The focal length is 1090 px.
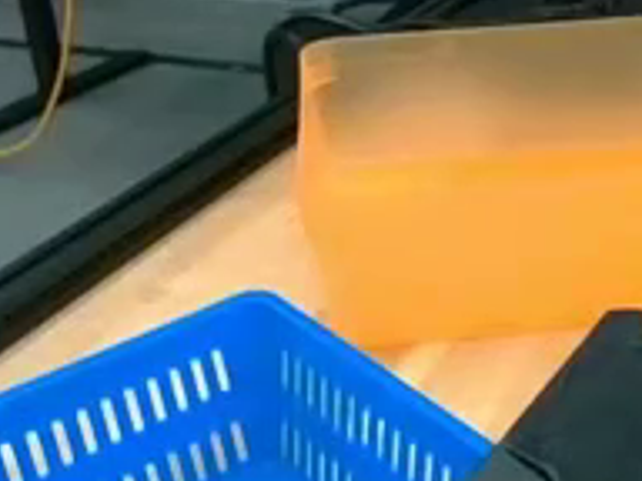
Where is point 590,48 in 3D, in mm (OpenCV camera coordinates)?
(138, -99, 539)

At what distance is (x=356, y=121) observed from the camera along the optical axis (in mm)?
554

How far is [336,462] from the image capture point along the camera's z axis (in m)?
0.330

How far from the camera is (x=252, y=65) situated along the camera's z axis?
3.457 meters

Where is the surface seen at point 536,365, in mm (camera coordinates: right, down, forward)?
(80, 46, 397)

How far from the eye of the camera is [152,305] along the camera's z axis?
0.465m

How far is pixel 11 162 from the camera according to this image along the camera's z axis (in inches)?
115.00

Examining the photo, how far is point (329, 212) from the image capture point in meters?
0.387

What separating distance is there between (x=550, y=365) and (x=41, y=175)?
2537 millimetres

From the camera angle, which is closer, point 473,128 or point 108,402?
point 108,402

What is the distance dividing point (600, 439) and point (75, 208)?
103.00 inches

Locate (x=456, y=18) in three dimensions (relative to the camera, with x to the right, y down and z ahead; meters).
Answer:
(0.093, -0.151, 0.728)

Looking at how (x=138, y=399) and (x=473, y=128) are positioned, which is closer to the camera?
(x=138, y=399)

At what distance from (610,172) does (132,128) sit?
276.5 centimetres

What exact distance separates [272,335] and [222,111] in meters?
2.808

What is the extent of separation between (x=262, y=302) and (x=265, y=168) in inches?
9.41

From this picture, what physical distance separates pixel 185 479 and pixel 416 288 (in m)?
0.109

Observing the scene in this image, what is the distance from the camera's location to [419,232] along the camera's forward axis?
39.1cm

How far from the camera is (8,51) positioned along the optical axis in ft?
12.248

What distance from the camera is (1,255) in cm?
245.6
